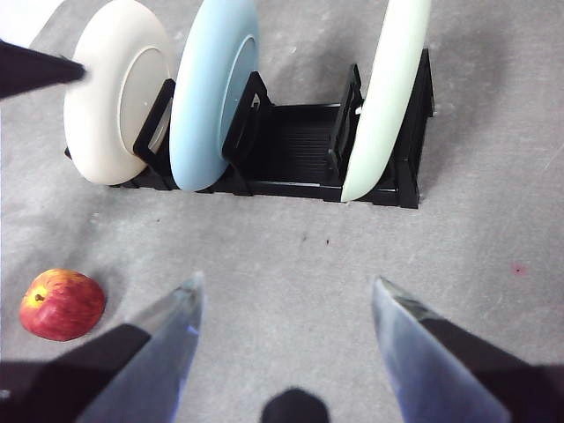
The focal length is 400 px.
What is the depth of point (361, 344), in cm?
32.8
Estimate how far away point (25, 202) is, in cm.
59.2
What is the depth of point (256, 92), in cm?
42.7
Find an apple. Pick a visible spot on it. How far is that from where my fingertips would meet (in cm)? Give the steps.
Where the fingertips would meet: at (288, 287), depth ≈ 13.4 cm
Apple: at (60, 304), depth ≈ 39.5 cm
Forward = object depth - fingertip depth = 39.5 - 13.4 = 26.1 cm
Right of the fingertips ≈ -22.6 cm
Down from the fingertips ≈ 6.7 cm
Distance = √(forward² + right² + down²) = √(26.1² + (-22.6)² + 6.7²) = 35.2 cm
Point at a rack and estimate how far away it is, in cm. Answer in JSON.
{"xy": [291, 141], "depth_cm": 45.4}
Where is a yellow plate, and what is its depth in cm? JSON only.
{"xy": [110, 106], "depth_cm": 38.4}
